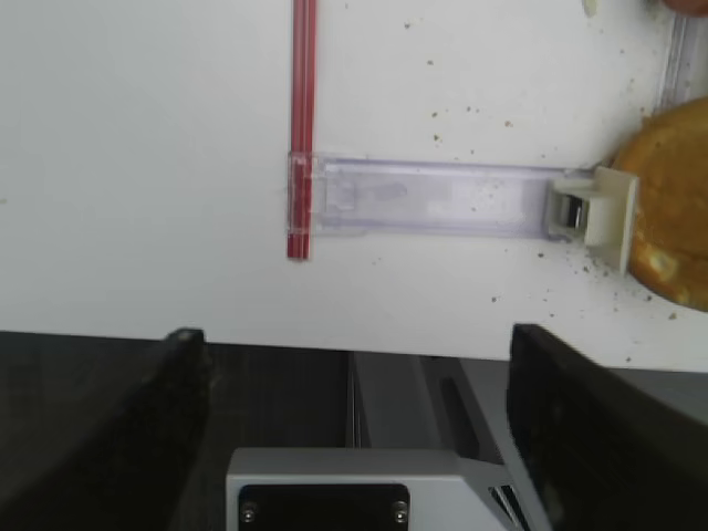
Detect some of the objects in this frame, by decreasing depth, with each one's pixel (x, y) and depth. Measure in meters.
clear plastic strip: [674, 89], 0.246 m
red stick: [303, 70], 0.245 m
brown pancake: [668, 157], 0.219 m
white plastic clip: [600, 211], 0.212 m

